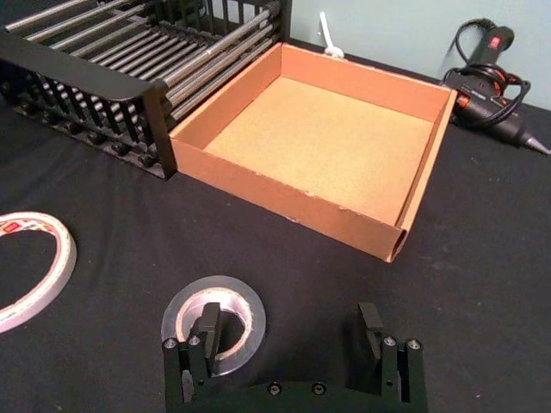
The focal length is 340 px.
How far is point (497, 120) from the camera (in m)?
0.337
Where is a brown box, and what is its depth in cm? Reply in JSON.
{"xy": [325, 141], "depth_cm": 34.0}
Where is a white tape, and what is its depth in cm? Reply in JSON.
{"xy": [46, 290], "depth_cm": 22.0}
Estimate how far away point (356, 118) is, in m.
0.369
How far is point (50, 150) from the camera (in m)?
0.323
